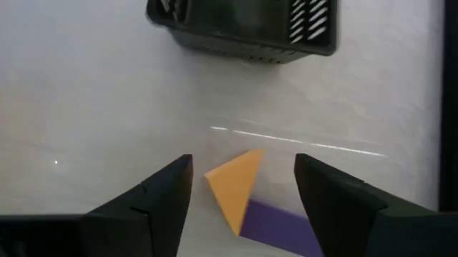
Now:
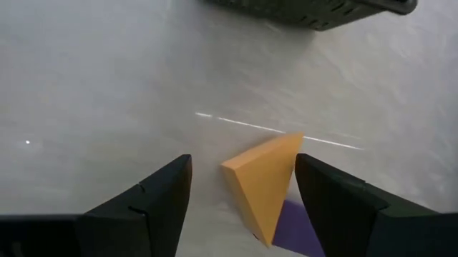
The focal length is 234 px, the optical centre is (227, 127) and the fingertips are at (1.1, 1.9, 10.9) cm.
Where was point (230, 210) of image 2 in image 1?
[212, 209]
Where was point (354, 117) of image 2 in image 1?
[317, 131]
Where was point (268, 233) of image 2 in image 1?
[235, 225]
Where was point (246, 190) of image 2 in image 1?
[218, 195]
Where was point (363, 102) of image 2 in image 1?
[325, 118]
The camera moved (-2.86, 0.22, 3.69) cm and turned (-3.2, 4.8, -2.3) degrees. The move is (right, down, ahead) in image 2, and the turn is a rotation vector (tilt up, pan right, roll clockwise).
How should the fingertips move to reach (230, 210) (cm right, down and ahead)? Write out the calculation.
Same point in image 1: (212, 209)
Lens distortion: small
Corrected for the turn = (212, 209) rotated by (3.2, -4.8, 2.3) degrees = (190, 194)
Parallax in x = 190 - 230 = -40 px
Pixels from centre = 190 - 227 = -37 px
Depth = (focal length · move right - pixels from centre · move ahead) / parallax = (234 · (-2.86) - (-37) · 3.69) / (-40) = (-669.24 - (-136.53)) / (-40) = -532.71 / (-40) = 13.3 cm
Right of the camera = (x - centre x) · depth / focal length = (230 - 227) · 13.3 / 234 = 0.2 cm
Down from the camera = (y - centre y) · depth / focal length = (210 - 127) · 13.3 / 234 = 4.7 cm
From the fingertips = (right, down, depth) - fingertips = (0.2, 4.7, 13.3) - (1.1, 1.9, 10.9) = (-0.9, 2.8, 2.4) cm
Between the fingers? no
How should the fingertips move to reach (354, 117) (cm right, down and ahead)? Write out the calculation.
Same point in image 1: (317, 131)
Lens distortion: small
Corrected for the turn = (317, 131) rotated by (3.2, -4.8, 2.3) degrees = (295, 121)
Parallax in x = 295 - 354 = -59 px
Pixels from centre = 295 - 227 = 68 px
Depth = (focal length · move right - pixels from centre · move ahead) / parallax = (234 · (-2.86) - 68 · 3.69) / (-59) = (-669.24 - 250.92) / (-59) = -920.16 / (-59) = 15.6 cm
Right of the camera = (x - centre x) · depth / focal length = (354 - 227) · 15.6 / 234 = 8.5 cm
Down from the camera = (y - centre y) · depth / focal length = (117 - 127) · 15.6 / 234 = -0.7 cm
From the fingertips = (right, down, depth) - fingertips = (8.5, -0.7, 15.6) - (1.1, 1.9, 10.9) = (7.4, -2.6, 4.7) cm
Between the fingers? no
